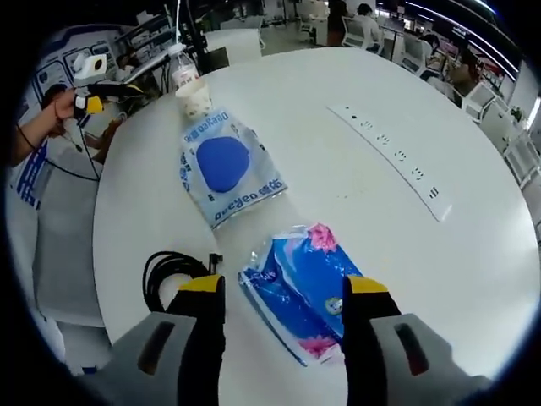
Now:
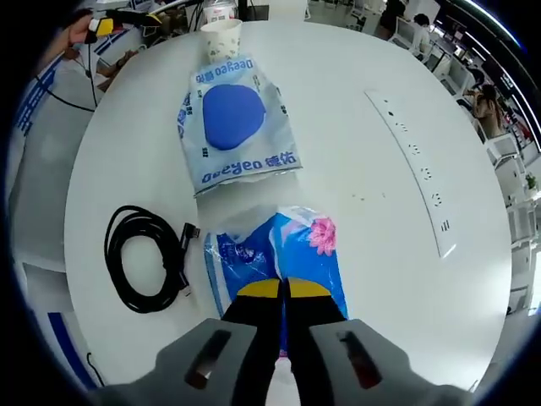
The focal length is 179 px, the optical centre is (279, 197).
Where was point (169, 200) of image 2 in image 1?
[192, 241]
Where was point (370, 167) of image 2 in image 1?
[346, 169]
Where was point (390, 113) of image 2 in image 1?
[354, 117]
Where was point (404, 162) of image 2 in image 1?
[376, 154]
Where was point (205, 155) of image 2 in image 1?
[212, 199]
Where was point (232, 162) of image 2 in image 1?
[234, 199]
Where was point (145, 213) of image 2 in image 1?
[176, 255]
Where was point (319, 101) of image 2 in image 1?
[289, 129]
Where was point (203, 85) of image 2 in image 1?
[192, 144]
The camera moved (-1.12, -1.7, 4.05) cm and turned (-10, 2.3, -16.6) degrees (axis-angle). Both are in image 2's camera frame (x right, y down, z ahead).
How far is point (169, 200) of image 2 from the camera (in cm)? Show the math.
In image 1: (192, 241)
Lens distortion: too large to triangulate
Depth by eye ≈ 15.7 cm
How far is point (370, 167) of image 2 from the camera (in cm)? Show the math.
In image 1: (346, 169)
Lens distortion: too large to triangulate
Depth by eye ≈ 19.0 cm
